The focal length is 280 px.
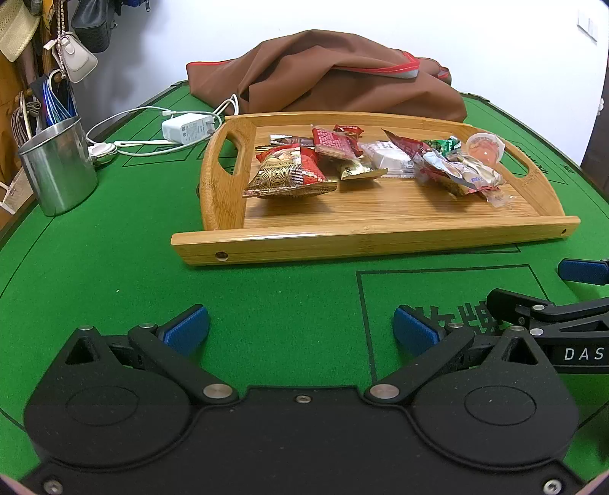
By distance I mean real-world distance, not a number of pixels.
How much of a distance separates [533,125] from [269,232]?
1218mm

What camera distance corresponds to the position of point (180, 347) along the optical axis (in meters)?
0.107

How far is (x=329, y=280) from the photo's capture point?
0.182 metres

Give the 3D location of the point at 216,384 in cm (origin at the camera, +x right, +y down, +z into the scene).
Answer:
(-2.2, 3.6, 6.3)

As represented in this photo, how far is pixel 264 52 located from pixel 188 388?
42.6cm

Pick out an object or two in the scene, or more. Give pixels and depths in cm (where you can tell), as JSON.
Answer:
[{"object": "brown cloth bag", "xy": [330, 75], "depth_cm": 34.1}, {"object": "steel cup", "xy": [56, 167]}, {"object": "white wrapped sweet", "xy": [388, 155], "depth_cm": 25.7}, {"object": "bamboo tray", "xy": [380, 240], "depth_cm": 18.2}]

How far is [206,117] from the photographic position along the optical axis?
13.81 inches

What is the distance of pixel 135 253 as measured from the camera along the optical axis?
0.650ft

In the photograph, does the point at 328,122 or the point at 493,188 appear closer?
the point at 493,188

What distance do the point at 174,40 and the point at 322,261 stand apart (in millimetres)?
882

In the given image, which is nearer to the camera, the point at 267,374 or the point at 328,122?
the point at 267,374

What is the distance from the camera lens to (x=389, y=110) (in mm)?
375

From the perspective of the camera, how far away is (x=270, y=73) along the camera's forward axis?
0.360 meters

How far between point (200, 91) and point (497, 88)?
3.145 feet

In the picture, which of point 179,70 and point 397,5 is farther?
point 179,70

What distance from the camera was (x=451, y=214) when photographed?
22.2 cm

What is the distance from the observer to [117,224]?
0.226 metres

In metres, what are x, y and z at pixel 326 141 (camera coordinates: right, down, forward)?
(0.022, -0.093, 0.254)
